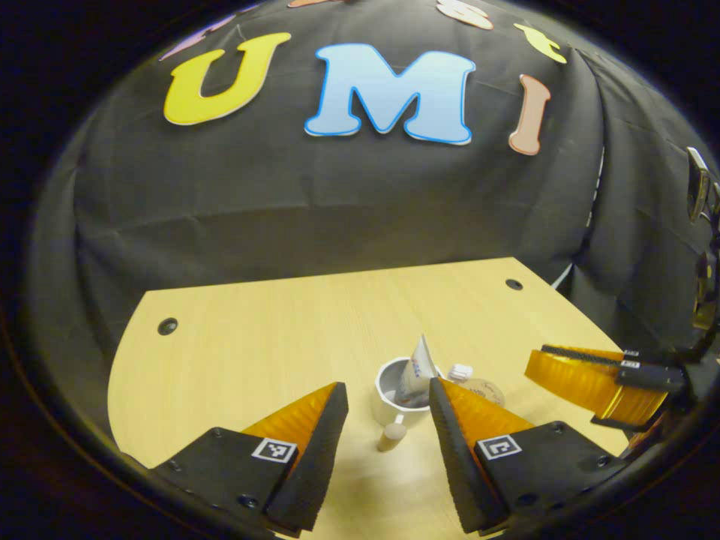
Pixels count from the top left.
> Please tell me the depth of point x=426, y=308 as seen from the camera. Measure in meters. Return JSON.
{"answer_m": 0.514}
> Is point x=401, y=178 in front of point x=254, y=378, as seen from the camera? Return JSON.
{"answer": false}
> Is point x=548, y=316 further away from the camera than point x=574, y=187? Return JSON.
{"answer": false}
> What distance is point x=450, y=183 from the camera at? Measure in meters. Return JSON.
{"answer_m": 0.567}
> does the camera sit more than 1 meter from point x=346, y=256
Return JSON.
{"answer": false}
